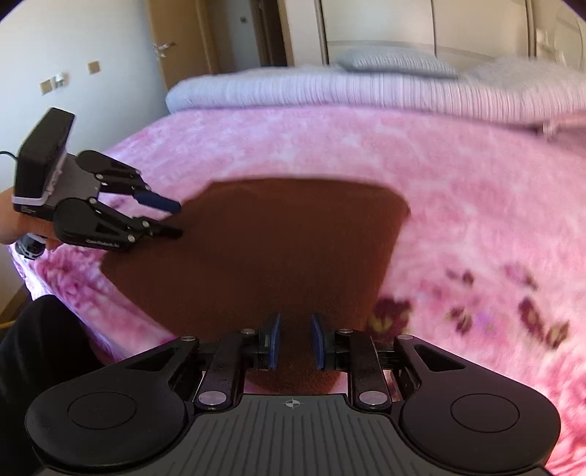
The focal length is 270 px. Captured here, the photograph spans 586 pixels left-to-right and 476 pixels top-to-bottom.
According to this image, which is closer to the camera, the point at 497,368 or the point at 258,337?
the point at 258,337

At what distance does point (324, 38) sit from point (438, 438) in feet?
7.901

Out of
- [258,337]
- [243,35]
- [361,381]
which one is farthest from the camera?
[243,35]

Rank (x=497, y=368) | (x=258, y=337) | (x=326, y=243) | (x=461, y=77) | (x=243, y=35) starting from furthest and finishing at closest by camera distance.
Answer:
(x=243, y=35)
(x=461, y=77)
(x=326, y=243)
(x=497, y=368)
(x=258, y=337)

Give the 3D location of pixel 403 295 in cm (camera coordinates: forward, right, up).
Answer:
(24.1, 10.4, -3.9)

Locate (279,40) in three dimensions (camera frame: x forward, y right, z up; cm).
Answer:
(251.7, -15.4, 251.6)

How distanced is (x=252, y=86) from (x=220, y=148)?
1.414 ft

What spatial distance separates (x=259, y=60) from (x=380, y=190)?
328.1 centimetres

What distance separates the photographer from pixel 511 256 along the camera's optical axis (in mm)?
254

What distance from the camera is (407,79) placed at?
68.2 cm

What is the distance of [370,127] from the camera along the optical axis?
63.2 centimetres

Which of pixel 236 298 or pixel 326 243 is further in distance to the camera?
pixel 326 243

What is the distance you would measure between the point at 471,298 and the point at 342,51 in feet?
7.339

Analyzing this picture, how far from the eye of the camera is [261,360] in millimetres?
97

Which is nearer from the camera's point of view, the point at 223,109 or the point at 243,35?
the point at 223,109

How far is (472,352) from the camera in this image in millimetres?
183

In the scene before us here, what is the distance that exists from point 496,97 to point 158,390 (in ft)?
3.141

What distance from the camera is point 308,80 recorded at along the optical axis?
79.3 cm

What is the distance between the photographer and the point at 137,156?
694 millimetres

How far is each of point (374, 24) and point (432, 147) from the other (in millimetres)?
1804

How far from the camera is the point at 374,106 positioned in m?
0.753

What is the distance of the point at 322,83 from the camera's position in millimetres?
774

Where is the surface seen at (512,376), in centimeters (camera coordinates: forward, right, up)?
(15.5, 18.2, -10.2)
